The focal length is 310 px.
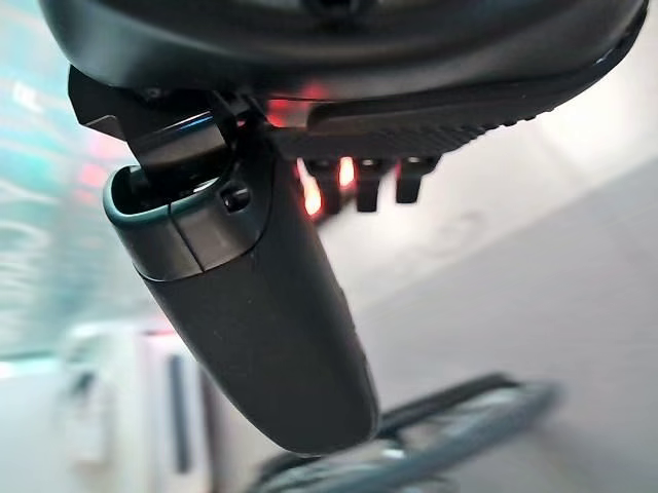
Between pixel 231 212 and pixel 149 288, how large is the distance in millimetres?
25

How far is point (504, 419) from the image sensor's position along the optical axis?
334mm

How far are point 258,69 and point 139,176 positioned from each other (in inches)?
1.25

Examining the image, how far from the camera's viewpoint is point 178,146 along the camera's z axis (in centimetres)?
5.6

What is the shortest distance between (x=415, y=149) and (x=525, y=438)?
0.68 m

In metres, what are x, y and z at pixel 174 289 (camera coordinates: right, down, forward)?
(-0.032, 0.007, 0.065)

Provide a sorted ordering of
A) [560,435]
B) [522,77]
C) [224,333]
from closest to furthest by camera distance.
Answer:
[522,77]
[224,333]
[560,435]

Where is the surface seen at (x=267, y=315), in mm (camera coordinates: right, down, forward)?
(-14, 14, 72)

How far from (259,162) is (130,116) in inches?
0.91

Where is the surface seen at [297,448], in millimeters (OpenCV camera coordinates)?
(-9, 56, 91)

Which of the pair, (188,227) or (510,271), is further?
(510,271)

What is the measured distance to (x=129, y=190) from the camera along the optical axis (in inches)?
2.38

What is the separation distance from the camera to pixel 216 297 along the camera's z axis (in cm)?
6.7

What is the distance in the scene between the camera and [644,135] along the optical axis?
1.565 ft

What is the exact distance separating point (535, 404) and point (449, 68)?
445 millimetres

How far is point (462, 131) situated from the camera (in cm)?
6.2

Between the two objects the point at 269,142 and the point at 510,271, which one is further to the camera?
the point at 510,271

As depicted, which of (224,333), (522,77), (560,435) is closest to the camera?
(522,77)

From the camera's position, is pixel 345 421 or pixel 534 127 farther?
pixel 534 127

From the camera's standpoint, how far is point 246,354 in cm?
7.6

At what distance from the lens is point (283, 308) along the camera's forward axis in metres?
0.07

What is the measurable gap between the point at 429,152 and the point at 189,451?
1301 mm

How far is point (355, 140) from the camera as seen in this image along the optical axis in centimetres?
6.5
